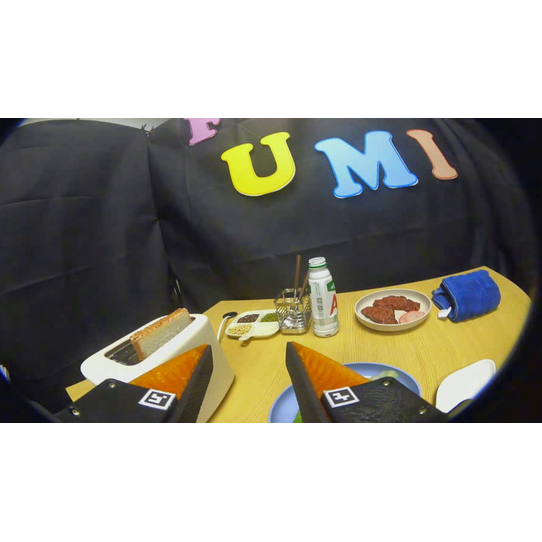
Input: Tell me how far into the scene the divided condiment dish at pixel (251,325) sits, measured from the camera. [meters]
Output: 0.513
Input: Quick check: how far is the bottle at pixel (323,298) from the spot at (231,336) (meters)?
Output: 0.265
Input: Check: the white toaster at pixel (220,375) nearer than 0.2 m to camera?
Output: no
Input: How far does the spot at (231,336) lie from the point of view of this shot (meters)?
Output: 0.481
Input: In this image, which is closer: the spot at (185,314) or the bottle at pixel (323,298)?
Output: spot at (185,314)
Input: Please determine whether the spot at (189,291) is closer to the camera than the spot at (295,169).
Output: no
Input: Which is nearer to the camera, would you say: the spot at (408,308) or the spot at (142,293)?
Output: spot at (408,308)
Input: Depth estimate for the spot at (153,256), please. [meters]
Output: 0.806
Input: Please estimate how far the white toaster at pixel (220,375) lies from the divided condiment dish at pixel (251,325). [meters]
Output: 0.247
